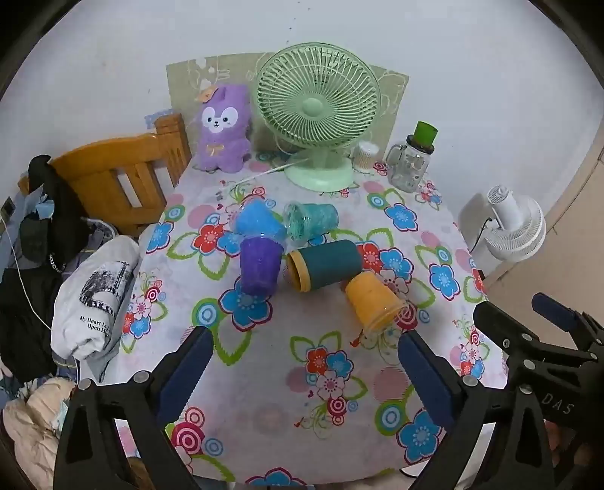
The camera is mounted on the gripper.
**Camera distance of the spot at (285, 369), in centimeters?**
Around 29.9 centimeters.

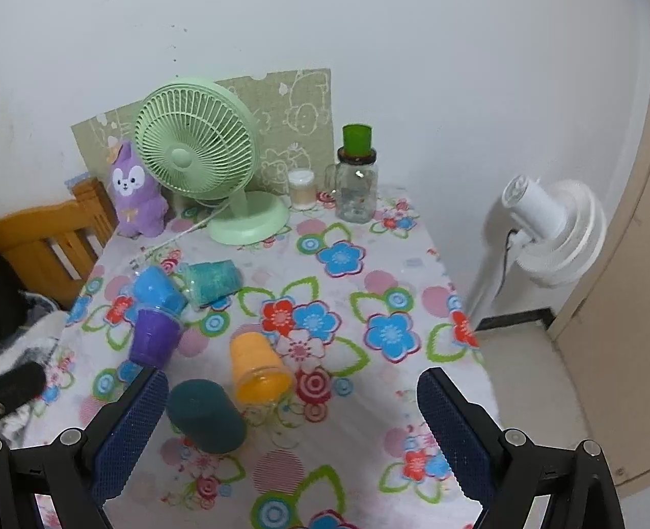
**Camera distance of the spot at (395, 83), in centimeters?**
Around 56.6 centimeters.

